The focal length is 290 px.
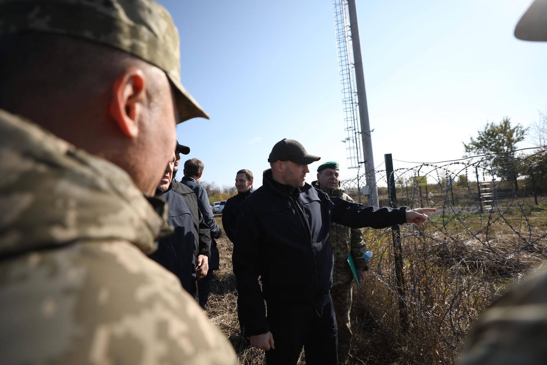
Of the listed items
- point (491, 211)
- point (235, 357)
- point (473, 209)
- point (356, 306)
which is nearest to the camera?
point (235, 357)

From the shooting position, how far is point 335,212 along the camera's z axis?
121 inches

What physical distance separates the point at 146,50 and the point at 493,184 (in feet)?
10.2

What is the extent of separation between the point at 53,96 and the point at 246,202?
6.57 ft

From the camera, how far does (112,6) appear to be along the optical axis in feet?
2.39

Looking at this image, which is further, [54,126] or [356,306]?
[356,306]

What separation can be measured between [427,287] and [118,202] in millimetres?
3565

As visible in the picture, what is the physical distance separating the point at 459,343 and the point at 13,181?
134 inches

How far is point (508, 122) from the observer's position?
22646mm

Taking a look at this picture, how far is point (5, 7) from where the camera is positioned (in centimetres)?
69

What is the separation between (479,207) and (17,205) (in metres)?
16.8

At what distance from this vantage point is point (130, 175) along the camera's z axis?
0.74 m

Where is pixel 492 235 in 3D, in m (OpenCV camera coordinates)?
(6.58, 1.58, 8.63)

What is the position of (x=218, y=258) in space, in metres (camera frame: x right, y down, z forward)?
(-0.85, 1.17, 4.53)

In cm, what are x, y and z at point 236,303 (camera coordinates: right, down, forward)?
(-67, 220, 531)

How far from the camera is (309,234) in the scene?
250 cm

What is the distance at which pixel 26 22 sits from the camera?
2.21 feet

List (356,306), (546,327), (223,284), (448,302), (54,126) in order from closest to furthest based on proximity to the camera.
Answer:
(546,327), (54,126), (448,302), (356,306), (223,284)

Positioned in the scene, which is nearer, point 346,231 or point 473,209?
point 346,231

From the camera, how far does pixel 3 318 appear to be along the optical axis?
38 centimetres

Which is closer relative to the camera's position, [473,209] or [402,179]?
[402,179]

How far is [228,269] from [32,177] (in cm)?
737

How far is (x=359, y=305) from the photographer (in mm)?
4640
